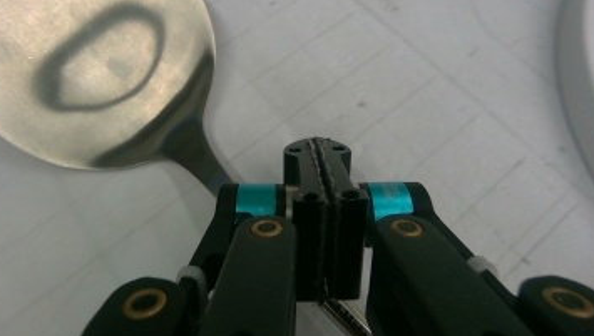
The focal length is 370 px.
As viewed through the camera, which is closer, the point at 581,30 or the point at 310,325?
the point at 310,325

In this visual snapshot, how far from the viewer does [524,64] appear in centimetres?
13.3

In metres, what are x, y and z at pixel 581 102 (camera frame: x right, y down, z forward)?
(0.091, -0.021, 0.121)

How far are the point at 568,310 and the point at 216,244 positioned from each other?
0.058 meters

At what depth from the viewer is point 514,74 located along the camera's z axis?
0.433 ft

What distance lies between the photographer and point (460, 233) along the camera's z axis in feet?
0.367

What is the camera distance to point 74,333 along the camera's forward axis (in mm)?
98

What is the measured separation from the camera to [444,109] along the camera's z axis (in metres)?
0.126

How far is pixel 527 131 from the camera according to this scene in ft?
0.408

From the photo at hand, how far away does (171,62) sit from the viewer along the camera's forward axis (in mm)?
127

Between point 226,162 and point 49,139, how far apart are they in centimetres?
6.1

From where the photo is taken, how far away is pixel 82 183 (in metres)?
0.113

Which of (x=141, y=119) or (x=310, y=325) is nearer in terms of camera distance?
(x=310, y=325)

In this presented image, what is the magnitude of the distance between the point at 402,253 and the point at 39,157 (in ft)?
0.383

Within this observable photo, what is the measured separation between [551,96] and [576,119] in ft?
0.038

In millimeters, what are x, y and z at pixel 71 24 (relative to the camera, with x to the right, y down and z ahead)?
(-84, -53, 128)

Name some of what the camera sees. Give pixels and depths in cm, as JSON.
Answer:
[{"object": "blade", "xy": [74, 57], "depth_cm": 12.0}]
